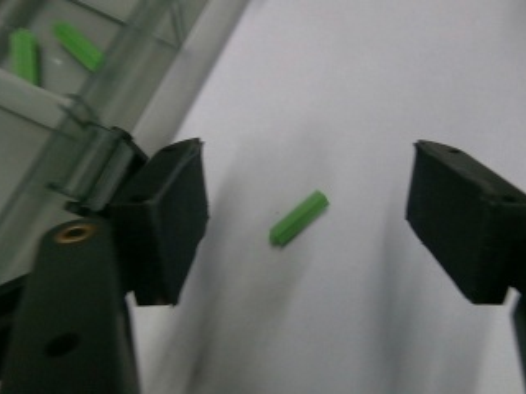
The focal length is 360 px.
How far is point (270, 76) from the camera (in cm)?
14.2
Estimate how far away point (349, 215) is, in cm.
13.5
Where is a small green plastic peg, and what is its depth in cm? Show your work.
Location: (298, 219)
Opposite edges: (270, 243), (324, 196)
Size in pixels = √((324 - 270)² + (243 - 196)²) = 72 px
True size ≈ 2.6 cm
Depth = focal length · true size / size in pixels = 360 · 2.6 / 72 = 13.0 cm
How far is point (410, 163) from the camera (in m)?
0.144
